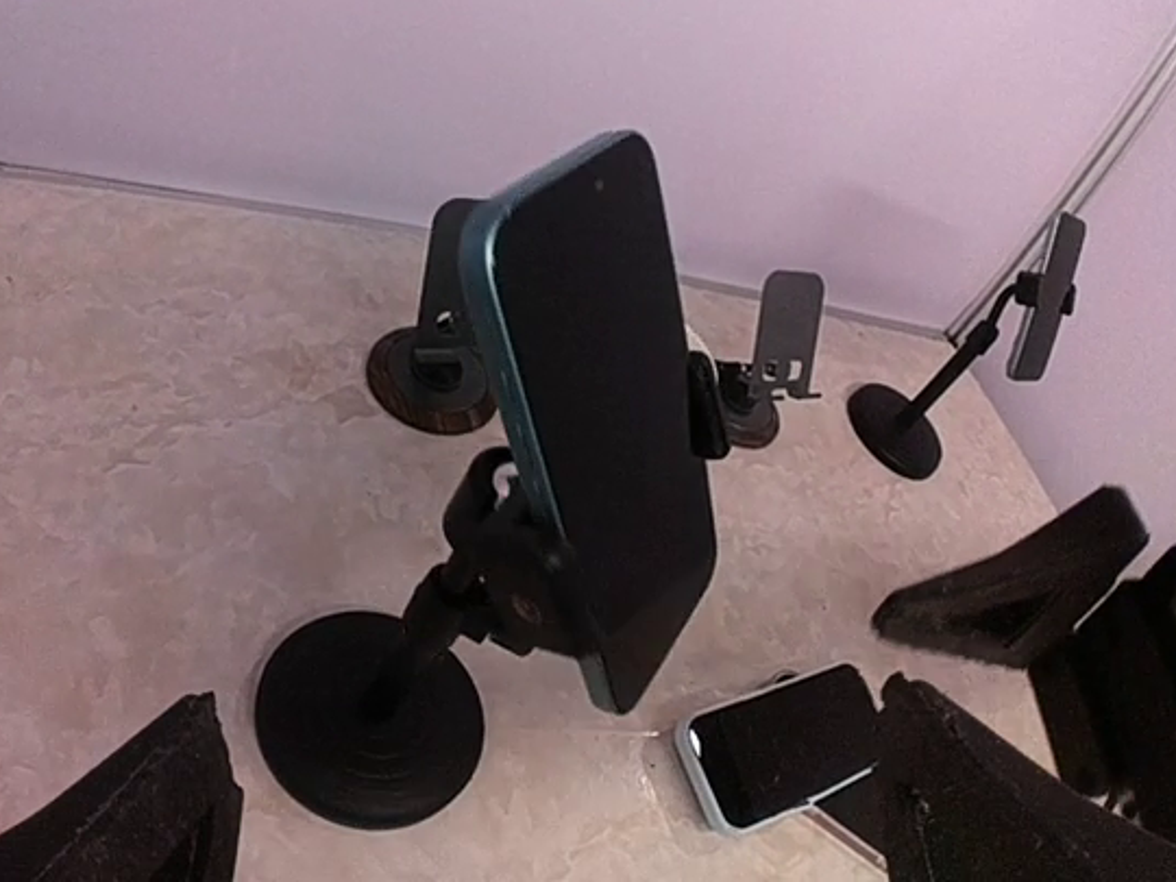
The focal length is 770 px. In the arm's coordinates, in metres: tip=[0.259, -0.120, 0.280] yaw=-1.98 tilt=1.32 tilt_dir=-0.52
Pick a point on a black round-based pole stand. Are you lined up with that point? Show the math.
Black round-based pole stand: at (375, 774)
Where the gripper would land if lowered straight down: below the image
Error right in the image ≈ 0.021 m
Error up in the image ≈ 0.070 m
Image right, in the arm's axes = (cos(yaw), sin(yaw)) = (cos(-1.98), sin(-1.98)) = (-0.398, -0.917)
Image up, in the arm's axes = (-sin(yaw), cos(yaw)) = (0.917, -0.398)
Move = error right × image right + error up × image up = 0.021 × (-0.398, -0.917) + 0.070 × (0.917, -0.398) = (0.056, -0.047) m
Goal = tip + move = (0.259, -0.120) + (0.056, -0.047) = (0.315, -0.167) m
Length of the move = √(0.056² + (-0.047)²) = 0.073 m
Lined up (within 0.02 m)? 0.073 ≥ 0.02, so no
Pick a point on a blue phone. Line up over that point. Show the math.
Blue phone: at (569, 277)
Where the gripper would land if lowered straight down: below the image
Error right in the image ≈ 0.001 m
Error up in the image ≈ 0.091 m
Image right, in the arm's axes = (cos(yaw), sin(yaw)) = (cos(-1.98), sin(-1.98)) = (-0.398, -0.917)
Image up, in the arm's axes = (-sin(yaw), cos(yaw)) = (0.917, -0.398)
Move = error right × image right + error up × image up = 0.001 × (-0.398, -0.917) + 0.091 × (0.917, -0.398) = (0.083, -0.037) m
Goal = tip + move = (0.259, -0.120) + (0.083, -0.037) = (0.342, -0.157) m
Length of the move = √(0.083² + (-0.037)²) = 0.091 m
Lined up to begin with (within 0.02 m)? 0.091 ≥ 0.02, so no
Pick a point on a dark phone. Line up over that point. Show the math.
Dark phone: at (795, 741)
Where the gripper would land if lowered straight down: below the image
Error right in the image ≈ 0.257 m
Error up in the image ≈ 0.106 m
Image right, in the arm's axes = (cos(yaw), sin(yaw)) = (cos(-1.98), sin(-1.98)) = (-0.398, -0.917)
Image up, in the arm's axes = (-sin(yaw), cos(yaw)) = (0.917, -0.398)
Move = error right × image right + error up × image up = 0.257 × (-0.398, -0.917) + 0.106 × (0.917, -0.398) = (-0.005, -0.278) m
Goal = tip + move = (0.259, -0.120) + (-0.005, -0.278) = (0.254, -0.398) m
Length of the move = √((-0.005)² + (-0.278)²) = 0.278 m
Lined up to begin with (within 0.02 m)? 0.278 ≥ 0.02, so no
